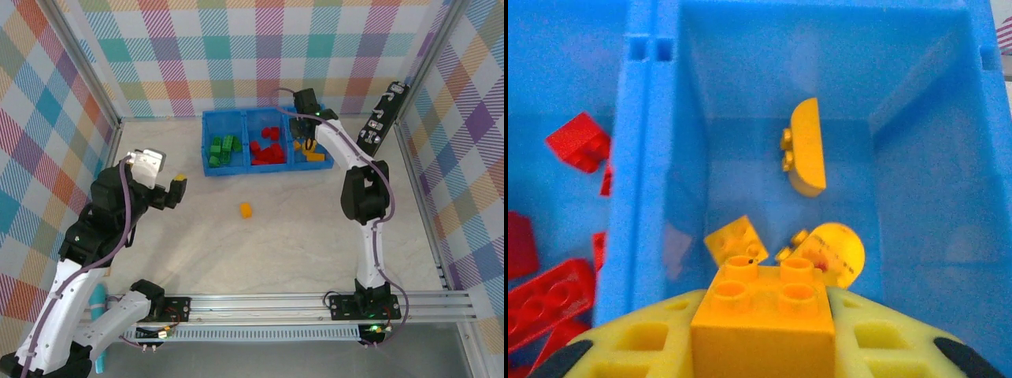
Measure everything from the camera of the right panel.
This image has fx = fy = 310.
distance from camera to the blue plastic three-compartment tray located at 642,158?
11.8 centimeters.

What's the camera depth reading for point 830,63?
17.2 centimeters.

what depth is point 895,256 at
20.3 centimeters.

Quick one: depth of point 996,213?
12.5 centimeters.

